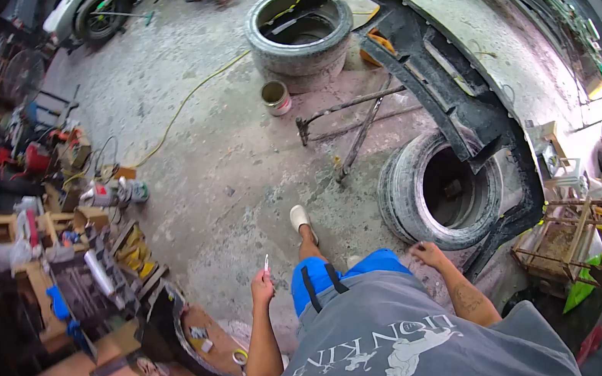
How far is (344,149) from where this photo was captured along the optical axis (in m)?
1.42

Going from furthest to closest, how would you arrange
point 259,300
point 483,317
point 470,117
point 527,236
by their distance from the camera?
point 527,236, point 470,117, point 259,300, point 483,317

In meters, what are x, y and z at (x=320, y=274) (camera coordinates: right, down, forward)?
(0.056, 0.255, 0.656)

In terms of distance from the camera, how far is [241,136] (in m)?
1.47

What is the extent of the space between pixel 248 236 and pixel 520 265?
2.03 meters

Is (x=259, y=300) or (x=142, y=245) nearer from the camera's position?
(x=259, y=300)

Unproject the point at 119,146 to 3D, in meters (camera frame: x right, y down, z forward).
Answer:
(-1.609, -0.367, 1.597)

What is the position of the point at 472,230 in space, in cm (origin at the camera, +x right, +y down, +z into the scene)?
(80.9, 20.3, 88.7)

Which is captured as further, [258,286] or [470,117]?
[470,117]

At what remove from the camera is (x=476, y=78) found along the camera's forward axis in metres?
0.76

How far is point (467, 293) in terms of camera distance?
0.37 m

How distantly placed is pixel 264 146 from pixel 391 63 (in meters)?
0.89

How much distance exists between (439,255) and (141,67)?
2480 mm

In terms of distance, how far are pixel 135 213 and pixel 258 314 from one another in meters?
1.64

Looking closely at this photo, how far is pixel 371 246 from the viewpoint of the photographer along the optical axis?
4.517ft

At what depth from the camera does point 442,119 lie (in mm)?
886

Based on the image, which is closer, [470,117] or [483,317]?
[483,317]

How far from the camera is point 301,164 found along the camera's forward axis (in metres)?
1.46

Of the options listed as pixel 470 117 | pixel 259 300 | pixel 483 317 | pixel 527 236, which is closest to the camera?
pixel 483 317

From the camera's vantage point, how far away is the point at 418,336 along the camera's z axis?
22.3cm

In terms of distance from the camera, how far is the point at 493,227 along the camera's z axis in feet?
2.83

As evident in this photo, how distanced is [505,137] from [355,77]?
1.03m

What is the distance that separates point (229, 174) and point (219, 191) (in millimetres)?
127
